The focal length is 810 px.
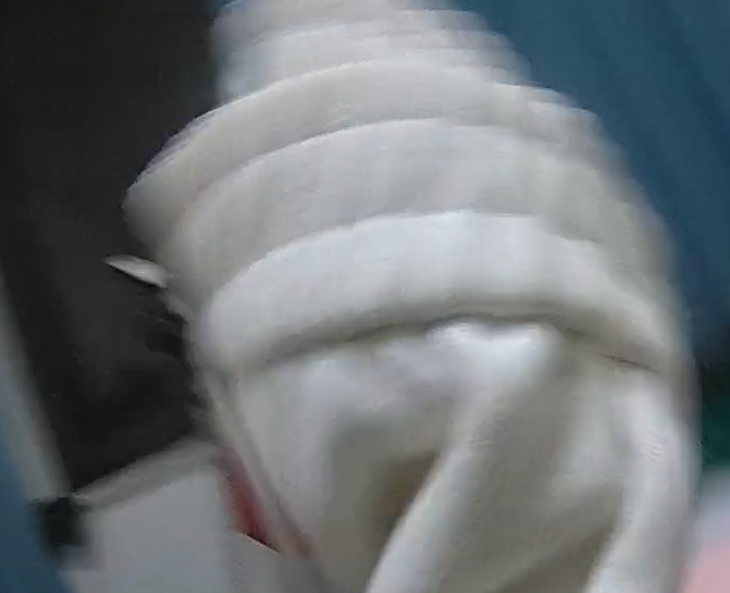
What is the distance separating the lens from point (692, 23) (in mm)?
1493

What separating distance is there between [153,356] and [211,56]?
0.73m

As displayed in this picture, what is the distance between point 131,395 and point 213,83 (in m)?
0.77

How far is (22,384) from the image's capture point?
6.383ft

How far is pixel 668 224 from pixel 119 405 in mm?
1326

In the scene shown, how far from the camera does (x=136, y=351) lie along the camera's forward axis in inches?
75.57

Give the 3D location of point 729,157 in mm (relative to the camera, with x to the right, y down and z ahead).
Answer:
(707, -296, 1477)

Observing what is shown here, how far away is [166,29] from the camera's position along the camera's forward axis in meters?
1.90

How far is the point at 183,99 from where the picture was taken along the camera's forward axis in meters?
1.89

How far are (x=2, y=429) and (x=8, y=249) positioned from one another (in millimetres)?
489

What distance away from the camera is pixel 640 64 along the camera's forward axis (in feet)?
4.98

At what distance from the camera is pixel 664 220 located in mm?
1507

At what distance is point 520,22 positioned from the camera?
1.57m

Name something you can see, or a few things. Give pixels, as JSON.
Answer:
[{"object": "white ribbed garment", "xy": [429, 337]}]

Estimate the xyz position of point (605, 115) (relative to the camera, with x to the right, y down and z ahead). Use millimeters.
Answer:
(465, -368, 1535)
